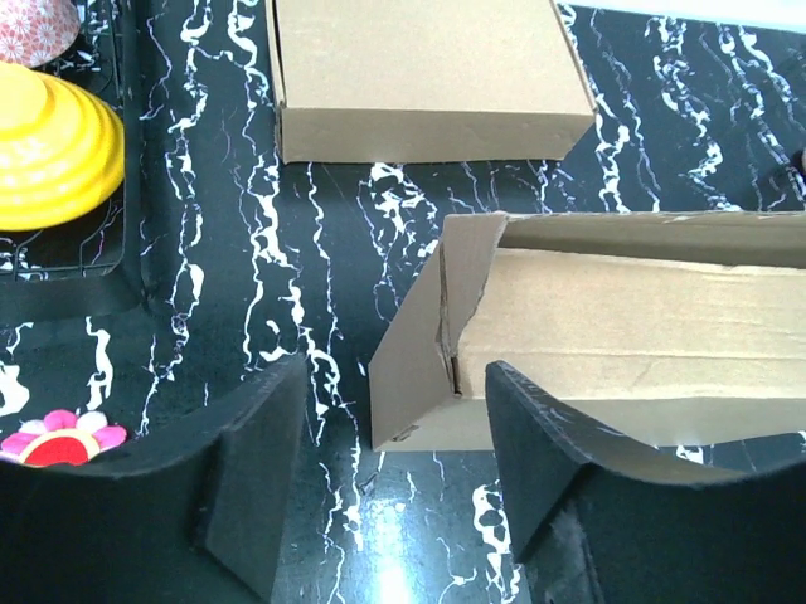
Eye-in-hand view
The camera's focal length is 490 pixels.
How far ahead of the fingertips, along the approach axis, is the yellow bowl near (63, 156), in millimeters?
about 183 millimeters
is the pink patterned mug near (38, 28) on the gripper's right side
no
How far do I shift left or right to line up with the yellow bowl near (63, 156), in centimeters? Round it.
left by 21 centimeters
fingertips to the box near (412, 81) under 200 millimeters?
no
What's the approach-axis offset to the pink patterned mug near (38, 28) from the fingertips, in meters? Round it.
about 0.29 meters
